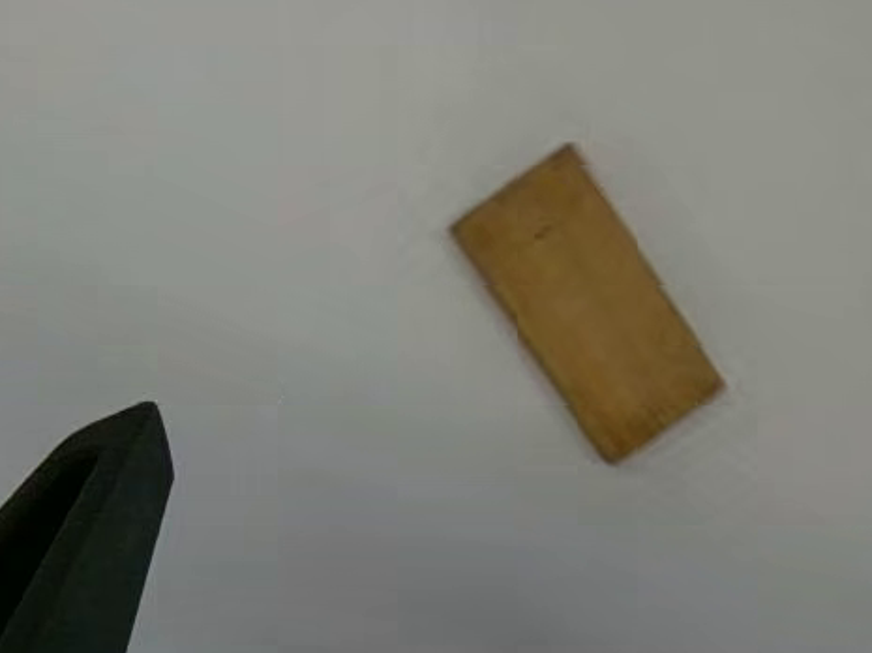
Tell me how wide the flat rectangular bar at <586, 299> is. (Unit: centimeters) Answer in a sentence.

The width across the flat rectangular bar at <586, 299> works out to 3.4cm.

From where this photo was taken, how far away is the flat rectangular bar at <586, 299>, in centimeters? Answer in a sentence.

Measured from the camera, the flat rectangular bar at <586, 299> is 27.0cm away.

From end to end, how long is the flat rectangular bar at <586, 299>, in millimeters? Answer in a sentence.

Lengthwise, the flat rectangular bar at <586, 299> comes in at around 65mm.

